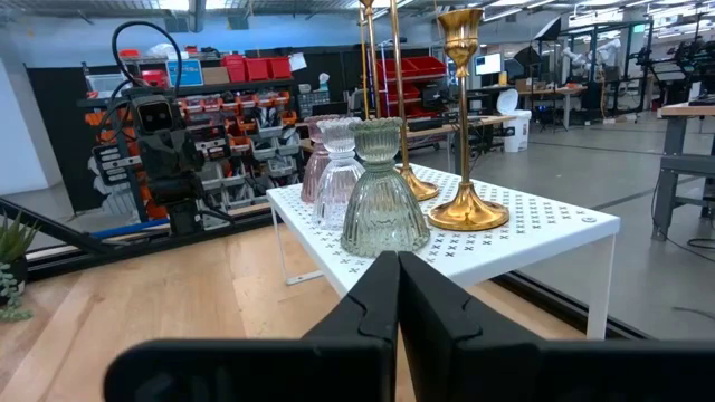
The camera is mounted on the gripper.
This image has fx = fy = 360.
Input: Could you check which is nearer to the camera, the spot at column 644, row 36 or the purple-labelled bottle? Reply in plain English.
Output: I'd need a view that shows the purple-labelled bottle, and this one doesn't.
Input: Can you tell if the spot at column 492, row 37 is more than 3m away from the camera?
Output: Yes
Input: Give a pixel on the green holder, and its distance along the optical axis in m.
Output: column 383, row 192, 0.26m
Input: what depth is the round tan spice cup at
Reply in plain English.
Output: I can't tell, because I don't see any round tan spice cup.
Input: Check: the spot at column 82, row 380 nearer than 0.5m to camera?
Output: Yes
